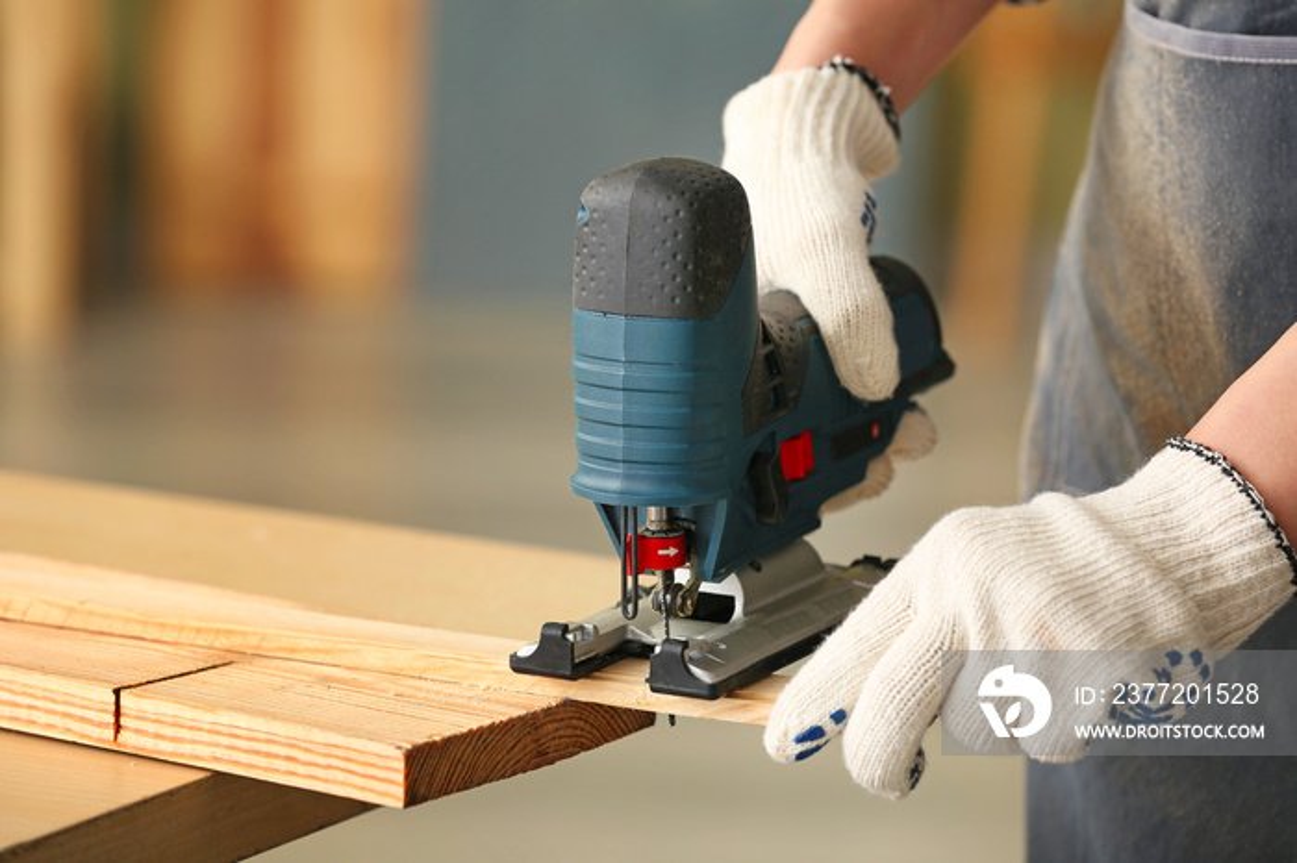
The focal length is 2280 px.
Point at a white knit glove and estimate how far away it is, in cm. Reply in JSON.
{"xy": [1036, 599], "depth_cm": 76.7}
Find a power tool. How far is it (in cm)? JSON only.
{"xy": [714, 436], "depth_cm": 86.2}
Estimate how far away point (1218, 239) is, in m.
1.001
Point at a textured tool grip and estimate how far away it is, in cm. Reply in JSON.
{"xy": [660, 239], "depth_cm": 83.1}
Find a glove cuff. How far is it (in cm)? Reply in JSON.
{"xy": [810, 123], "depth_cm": 100.3}
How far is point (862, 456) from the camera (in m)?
1.018
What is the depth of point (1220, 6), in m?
0.969
